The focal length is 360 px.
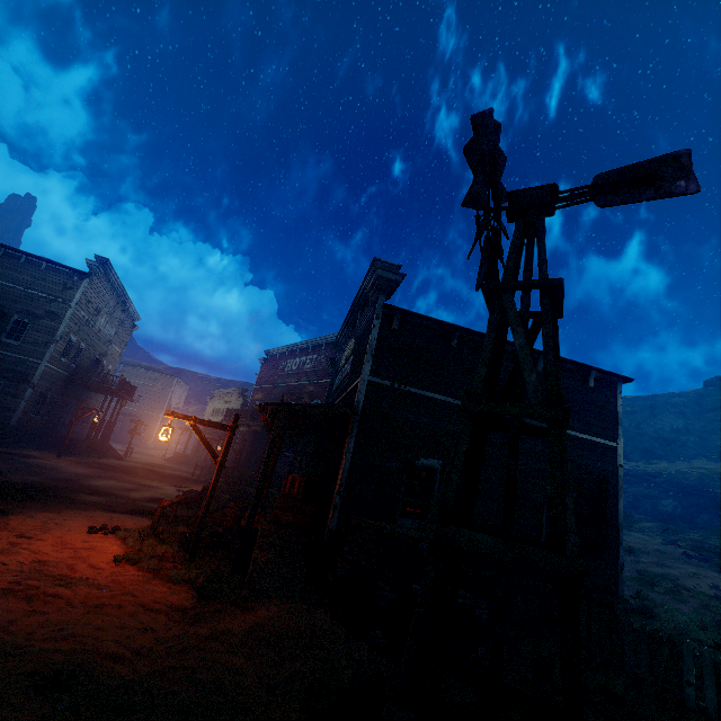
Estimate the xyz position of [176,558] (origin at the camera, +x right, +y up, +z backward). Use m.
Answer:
(-4.12, -4.42, -8.05)

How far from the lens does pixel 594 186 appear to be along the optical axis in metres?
5.17

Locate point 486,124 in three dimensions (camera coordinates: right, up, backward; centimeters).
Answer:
(182, 341, -521)

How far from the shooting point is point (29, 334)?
21.8 meters

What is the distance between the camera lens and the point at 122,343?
34500 mm

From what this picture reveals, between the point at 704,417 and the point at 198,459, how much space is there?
72727 millimetres

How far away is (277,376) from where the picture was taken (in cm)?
3409

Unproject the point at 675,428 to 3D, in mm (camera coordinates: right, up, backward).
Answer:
(48803, -10564, -55875)

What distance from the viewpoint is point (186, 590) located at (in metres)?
6.43

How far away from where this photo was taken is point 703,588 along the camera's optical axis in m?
19.7

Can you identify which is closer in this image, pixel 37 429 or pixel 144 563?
pixel 144 563

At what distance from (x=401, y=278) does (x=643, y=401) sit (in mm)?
72435

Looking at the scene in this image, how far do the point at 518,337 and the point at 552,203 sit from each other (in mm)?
2354

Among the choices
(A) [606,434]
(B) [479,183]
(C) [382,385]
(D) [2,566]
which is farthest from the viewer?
(A) [606,434]

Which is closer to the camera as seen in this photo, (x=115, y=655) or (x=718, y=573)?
(x=115, y=655)

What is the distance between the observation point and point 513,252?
515cm

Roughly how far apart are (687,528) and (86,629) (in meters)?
45.5

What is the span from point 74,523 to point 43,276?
68.8ft

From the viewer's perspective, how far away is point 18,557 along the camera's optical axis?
6246 millimetres

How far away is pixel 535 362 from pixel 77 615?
1139 cm

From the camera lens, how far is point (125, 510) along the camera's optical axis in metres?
11.5

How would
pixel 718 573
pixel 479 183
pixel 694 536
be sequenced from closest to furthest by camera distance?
pixel 479 183 → pixel 718 573 → pixel 694 536
